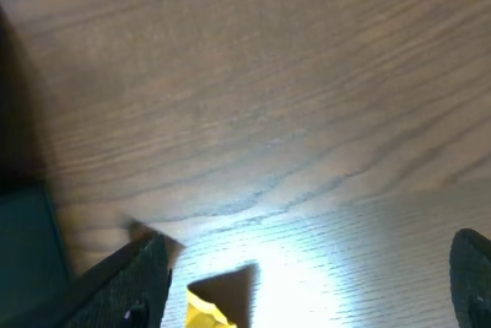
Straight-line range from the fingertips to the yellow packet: 26.5 centimetres.
